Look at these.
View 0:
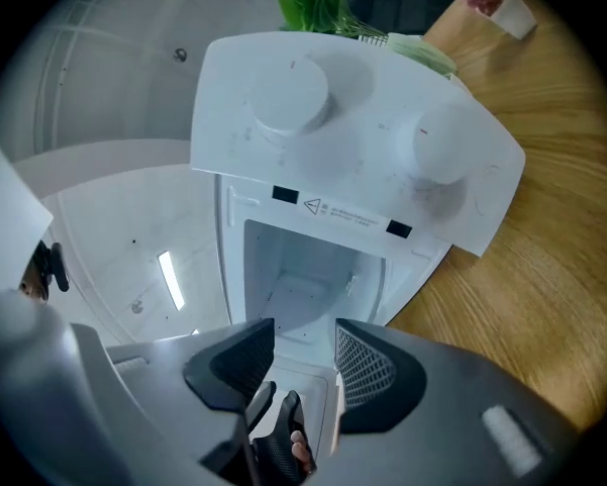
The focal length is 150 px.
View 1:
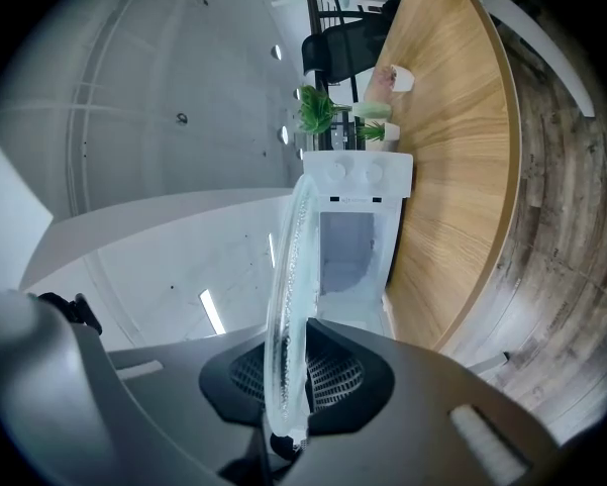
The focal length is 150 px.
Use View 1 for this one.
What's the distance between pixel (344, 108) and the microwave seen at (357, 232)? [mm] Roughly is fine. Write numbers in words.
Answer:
Four hundred sixty-one millimetres
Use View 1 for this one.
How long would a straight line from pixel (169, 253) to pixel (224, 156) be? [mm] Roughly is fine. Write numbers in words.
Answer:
Two thousand one hundred millimetres
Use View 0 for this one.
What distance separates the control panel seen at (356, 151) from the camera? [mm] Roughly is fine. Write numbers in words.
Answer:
Seventy-one millimetres
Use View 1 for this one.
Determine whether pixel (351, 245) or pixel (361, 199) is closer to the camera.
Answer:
Pixel (361, 199)
